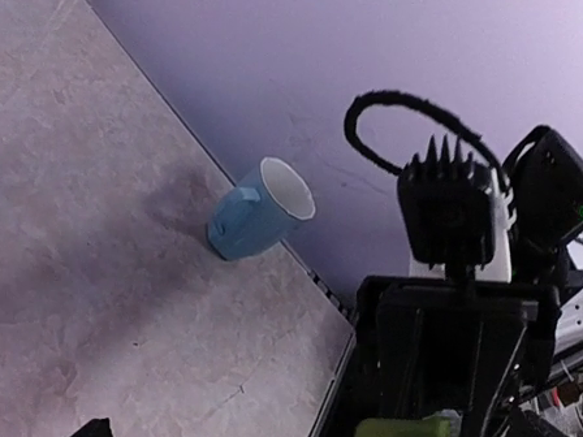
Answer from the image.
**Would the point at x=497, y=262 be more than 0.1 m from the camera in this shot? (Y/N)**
Y.

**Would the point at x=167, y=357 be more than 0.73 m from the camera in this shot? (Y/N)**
N.

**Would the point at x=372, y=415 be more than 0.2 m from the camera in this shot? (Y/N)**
Y.

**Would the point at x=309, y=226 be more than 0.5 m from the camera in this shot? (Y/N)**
Y.

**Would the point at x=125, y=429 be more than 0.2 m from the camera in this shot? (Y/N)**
Y.

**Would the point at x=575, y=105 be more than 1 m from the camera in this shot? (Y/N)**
N.

